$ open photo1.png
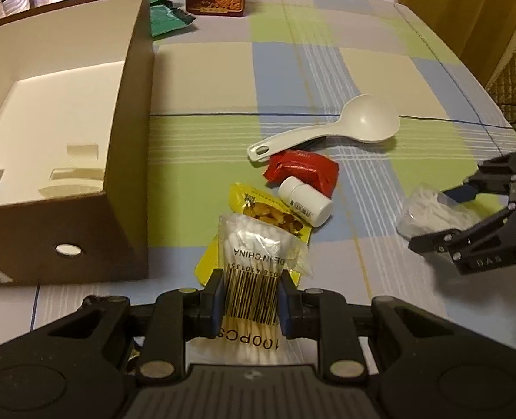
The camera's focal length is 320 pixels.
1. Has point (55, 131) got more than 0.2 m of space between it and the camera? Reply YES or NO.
YES
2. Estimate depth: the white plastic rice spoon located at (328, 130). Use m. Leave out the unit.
0.340
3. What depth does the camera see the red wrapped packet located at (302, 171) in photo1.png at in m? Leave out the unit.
0.298
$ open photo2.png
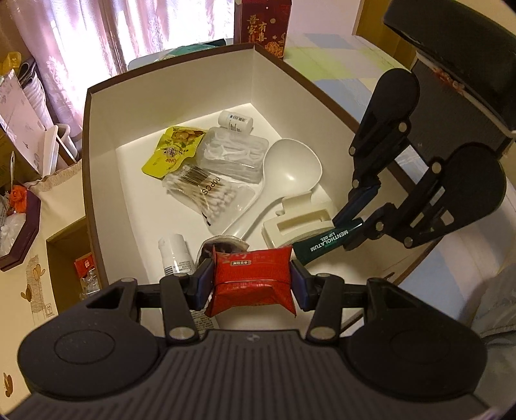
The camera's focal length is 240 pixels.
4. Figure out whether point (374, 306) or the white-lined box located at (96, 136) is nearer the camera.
point (374, 306)
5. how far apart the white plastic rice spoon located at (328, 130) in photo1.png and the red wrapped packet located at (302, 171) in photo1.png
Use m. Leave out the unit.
0.074
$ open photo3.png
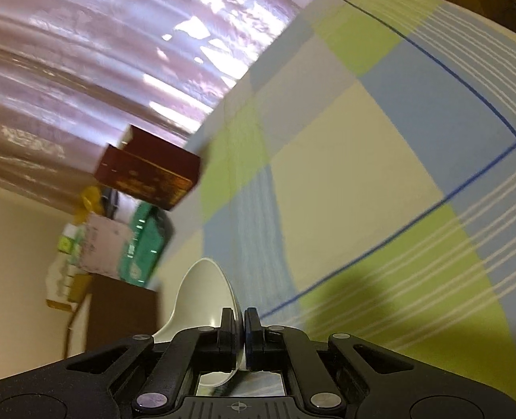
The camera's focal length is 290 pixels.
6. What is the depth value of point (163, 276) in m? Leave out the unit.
0.485
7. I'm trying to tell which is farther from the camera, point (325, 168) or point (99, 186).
point (99, 186)
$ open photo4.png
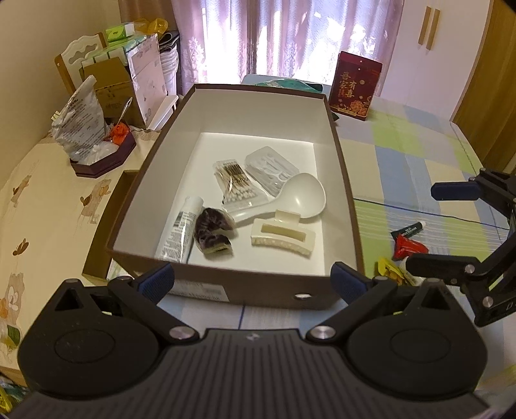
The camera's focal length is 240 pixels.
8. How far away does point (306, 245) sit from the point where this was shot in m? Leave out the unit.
0.311
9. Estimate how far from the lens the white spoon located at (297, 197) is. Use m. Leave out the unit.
0.366
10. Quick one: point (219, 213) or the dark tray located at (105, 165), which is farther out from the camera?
dark tray located at (105, 165)
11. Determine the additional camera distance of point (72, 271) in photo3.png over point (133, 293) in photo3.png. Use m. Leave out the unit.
0.660
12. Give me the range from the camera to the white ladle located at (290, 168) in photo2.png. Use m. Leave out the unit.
0.292
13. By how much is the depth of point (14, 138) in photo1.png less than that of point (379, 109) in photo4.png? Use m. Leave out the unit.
0.282
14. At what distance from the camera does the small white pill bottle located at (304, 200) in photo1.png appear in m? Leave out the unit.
0.277
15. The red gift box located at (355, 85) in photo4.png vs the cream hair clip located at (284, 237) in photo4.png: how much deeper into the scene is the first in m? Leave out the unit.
0.170
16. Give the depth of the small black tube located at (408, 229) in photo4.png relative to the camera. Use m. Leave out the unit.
0.344
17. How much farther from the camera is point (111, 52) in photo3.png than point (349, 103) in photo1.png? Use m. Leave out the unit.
0.763
